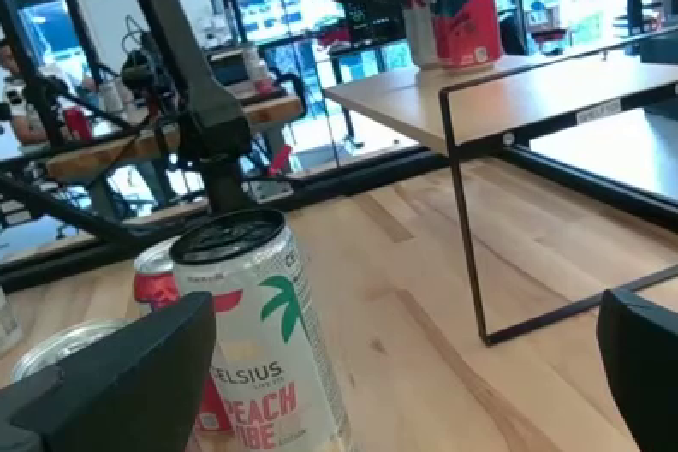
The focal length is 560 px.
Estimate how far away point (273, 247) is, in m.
0.237
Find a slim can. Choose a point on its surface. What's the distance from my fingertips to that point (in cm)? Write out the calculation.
Where the fingertips would meet: at (416, 324), depth ≈ 10.9 cm
Slim can: at (235, 255), depth ≈ 22.9 cm
Forward = object depth − fingertip depth = 22.9 − 10.9 = 12.0 cm
Right of the fingertips ≈ -6.3 cm
Down from the fingertips ≈ -0.8 cm
Total distance = √(forward² + right² + down²) = √(12.0² + (-6.3)² + (-0.8)²) = 13.6 cm
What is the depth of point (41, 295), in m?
0.676
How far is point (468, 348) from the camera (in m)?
0.392
